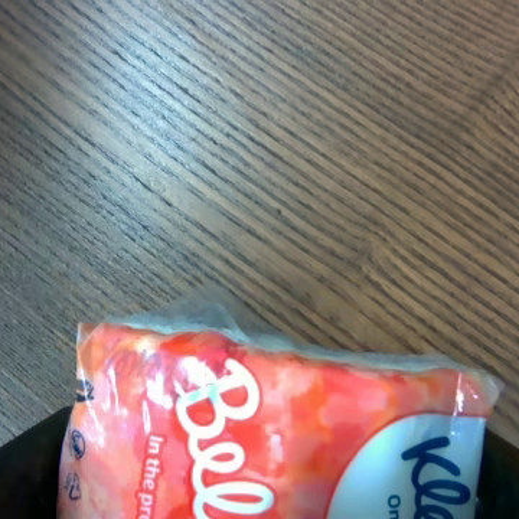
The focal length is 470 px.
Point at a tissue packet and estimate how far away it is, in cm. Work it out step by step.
Position in the image: (280, 431)
Opposite edges: (69, 419), (486, 419)
Size in pixels = 486 − 69 = 417 px
Actual size ≈ 6.6 cm
Depth = focal length × actual size / size in pixels = 470 × 6.6 / 417 = 7.4 cm
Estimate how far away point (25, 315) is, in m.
0.113
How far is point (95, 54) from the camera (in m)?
0.119
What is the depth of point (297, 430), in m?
0.069
